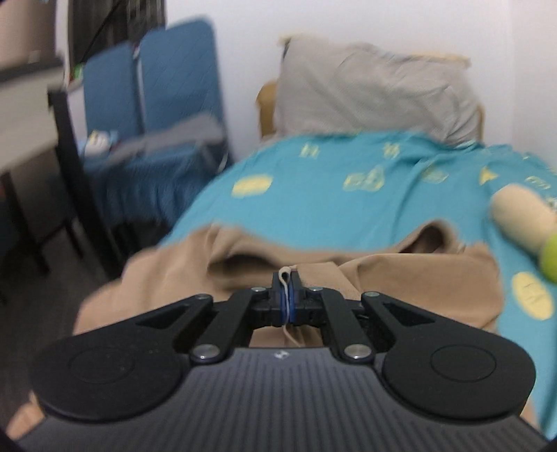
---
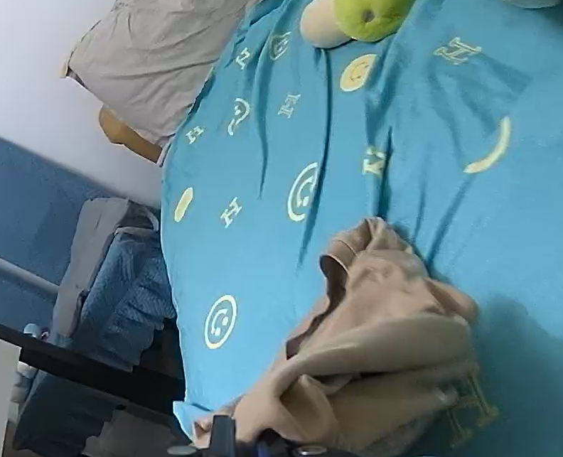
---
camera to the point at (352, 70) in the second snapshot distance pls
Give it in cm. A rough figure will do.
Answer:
approx. 70 centimetres
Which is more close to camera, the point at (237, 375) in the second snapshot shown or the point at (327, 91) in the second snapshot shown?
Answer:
the point at (237, 375) in the second snapshot shown
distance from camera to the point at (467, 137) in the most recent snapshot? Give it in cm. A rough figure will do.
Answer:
approx. 45 centimetres
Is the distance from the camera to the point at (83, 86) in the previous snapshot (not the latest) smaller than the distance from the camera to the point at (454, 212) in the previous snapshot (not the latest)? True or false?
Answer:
false
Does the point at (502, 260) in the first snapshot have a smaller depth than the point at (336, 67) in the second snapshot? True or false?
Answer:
true
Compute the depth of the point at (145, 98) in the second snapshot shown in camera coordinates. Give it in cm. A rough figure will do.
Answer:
approx. 125 centimetres
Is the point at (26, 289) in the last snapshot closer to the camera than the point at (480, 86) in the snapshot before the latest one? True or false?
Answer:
false
